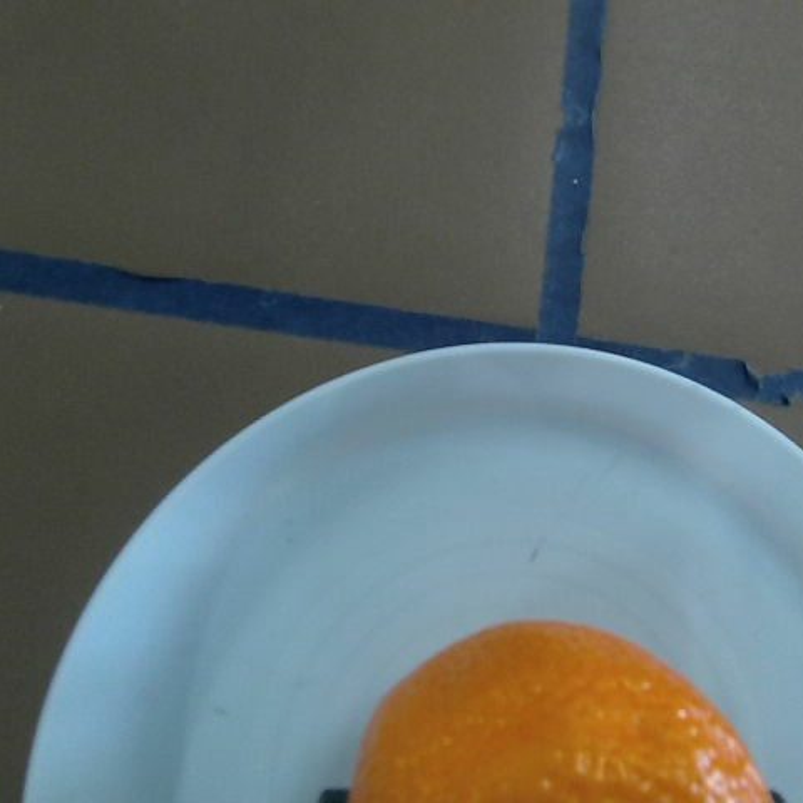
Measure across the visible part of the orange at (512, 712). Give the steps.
Real span ≈ 6.7 cm
Edges: (377, 712), (721, 712)
Apparent span = 721 - 377 = 344 px
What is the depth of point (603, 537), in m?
0.174
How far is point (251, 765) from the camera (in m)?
0.162
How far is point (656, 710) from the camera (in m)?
0.136
